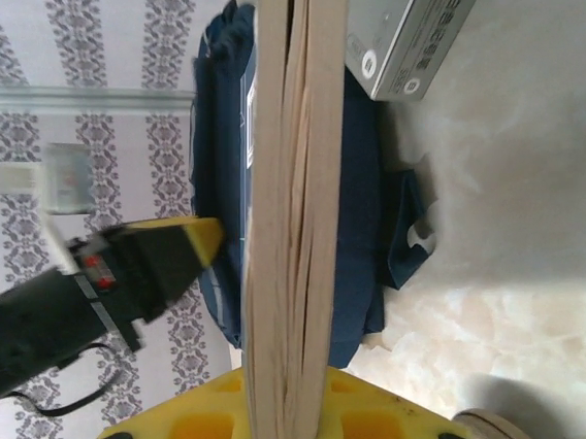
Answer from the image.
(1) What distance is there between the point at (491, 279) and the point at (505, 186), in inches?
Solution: 1.8
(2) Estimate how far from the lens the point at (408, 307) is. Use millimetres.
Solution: 262
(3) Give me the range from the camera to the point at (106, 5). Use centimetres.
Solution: 58.0
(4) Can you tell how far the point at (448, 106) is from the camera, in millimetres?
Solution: 219
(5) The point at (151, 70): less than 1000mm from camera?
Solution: Yes.
